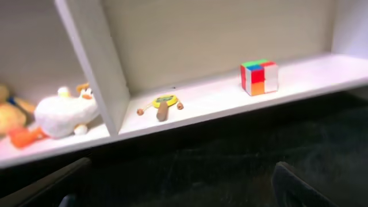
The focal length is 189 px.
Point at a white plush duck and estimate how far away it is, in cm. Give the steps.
Position in the image: (63, 112)
Edges: (48, 97), (57, 137)
Size in the image = √((57 − 48)² + (137 − 97)²) = 41 px
Actual size ≈ 7.1 cm
Depth = focal length × actual size / size in the image = 189 × 7.1 / 41 = 32.7 cm
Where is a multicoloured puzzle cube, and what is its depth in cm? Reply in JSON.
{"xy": [260, 77], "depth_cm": 33.7}
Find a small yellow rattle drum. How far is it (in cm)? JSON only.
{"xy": [163, 106], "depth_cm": 35.7}
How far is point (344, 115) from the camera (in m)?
0.385
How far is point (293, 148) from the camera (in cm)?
33.4
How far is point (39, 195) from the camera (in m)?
0.064
